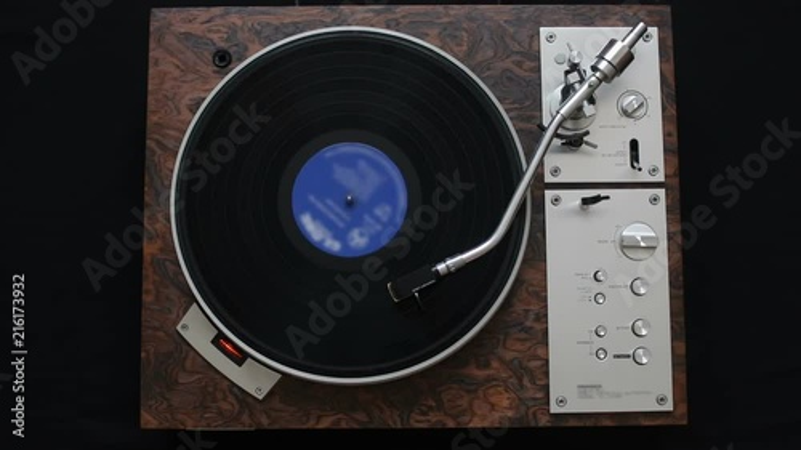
Prompt: 90 cm: is the turntable wider than that?
Response: No.

Prompt: Give your best guess for how wide the wooden plinth is. A rough figure will do.
Response: 46 cm.

Prompt: Could you tell me whether the vinyl record would fit into a gap 16 cm wide?
Response: No.

Prompt: What's the as-the-crow-flies distance from the vinyl record at column 345, row 204 to the turntable at column 410, row 216? A rough figure will do.
Response: 6 cm.

Prompt: Quick one: depth of the wooden plinth? A rough figure will do.
Response: 113 cm.

